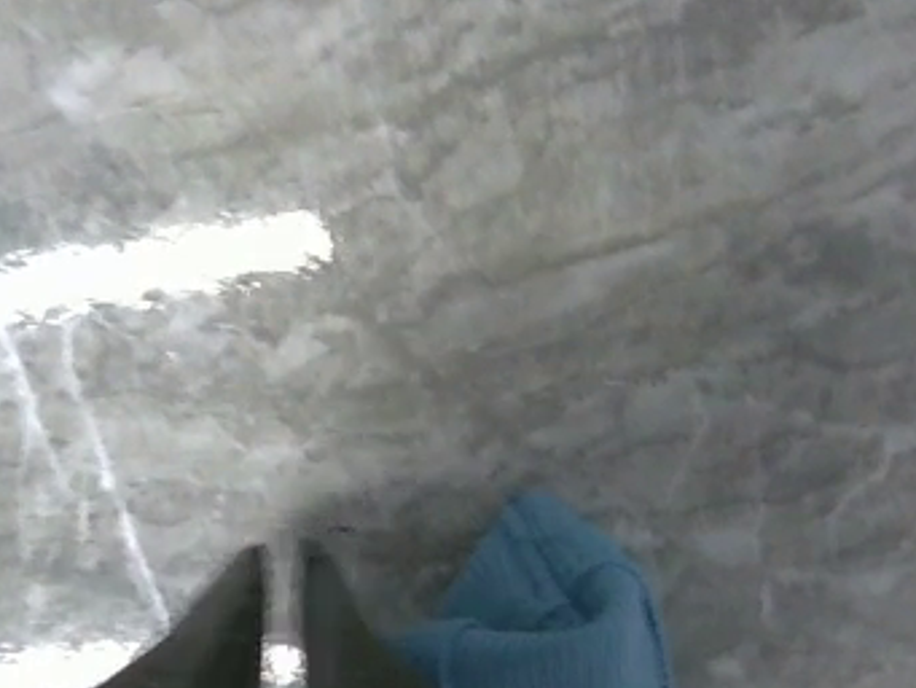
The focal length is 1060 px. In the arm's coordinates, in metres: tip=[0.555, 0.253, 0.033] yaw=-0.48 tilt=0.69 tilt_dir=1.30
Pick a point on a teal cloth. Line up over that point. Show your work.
Teal cloth: at (546, 651)
Spot straight below the gripper: (300, 547)
Offset right in the image ≈ 0.037 m
Offset up in the image ≈ -0.008 m
Image right, in the arm's axes = (cos(yaw), sin(yaw)) = (cos(-0.48), sin(-0.48)) = (0.887, -0.462)
Image up, in the arm's axes = (-sin(yaw), cos(yaw)) = (0.462, 0.887)
Move = offset right × image right + offset up × image up = 0.037 × (0.887, -0.462) + (-0.008) × (0.462, 0.887) = (0.029, -0.024) m
Target = tip + move = (0.555, 0.253) + (0.029, -0.024) = (0.584, 0.229) m
Distance to move = √(0.029² + (-0.024)²) = 0.038 m
Lined up before moving (within 0.02 m)? 0.038 ≥ 0.02, so no
